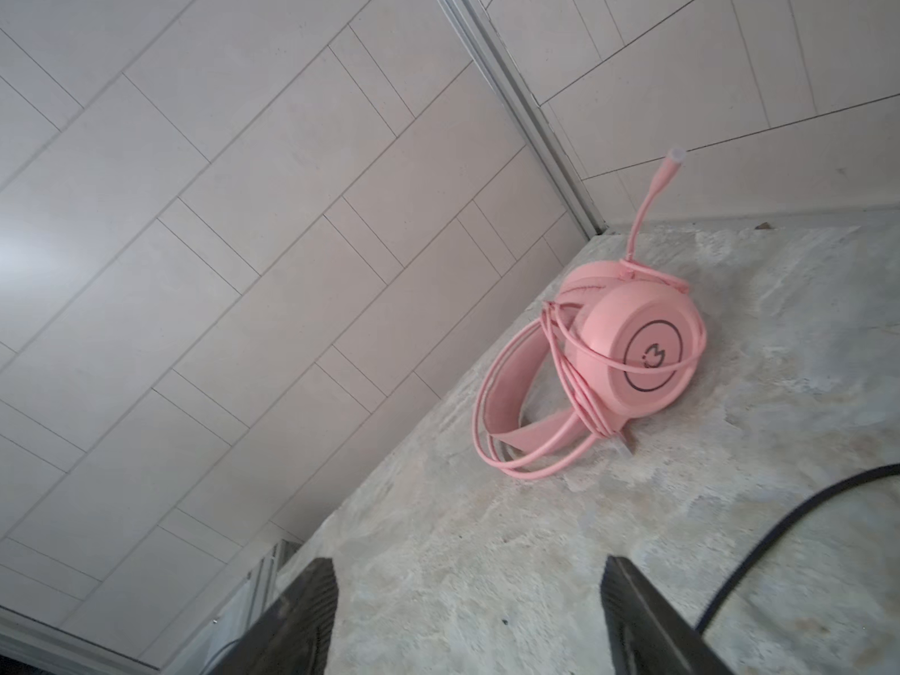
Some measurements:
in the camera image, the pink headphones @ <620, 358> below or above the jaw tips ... above
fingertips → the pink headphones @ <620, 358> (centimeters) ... 21.9
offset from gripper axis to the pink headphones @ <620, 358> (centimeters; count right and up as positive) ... (11.4, -3.6)
